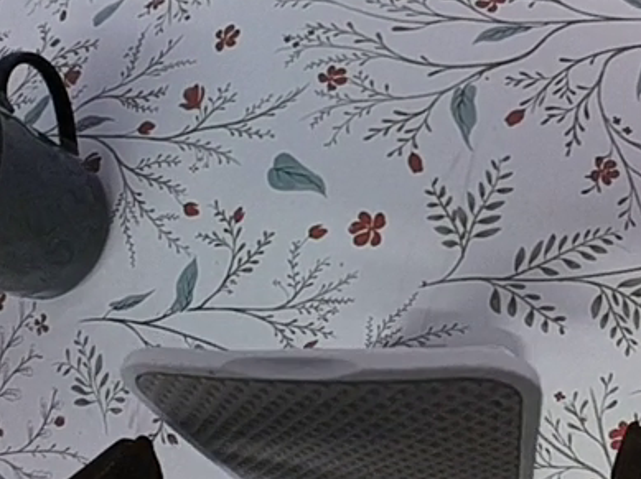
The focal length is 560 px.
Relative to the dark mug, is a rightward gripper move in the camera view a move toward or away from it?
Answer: Away from.
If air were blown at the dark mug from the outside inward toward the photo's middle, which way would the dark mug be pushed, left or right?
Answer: Right.
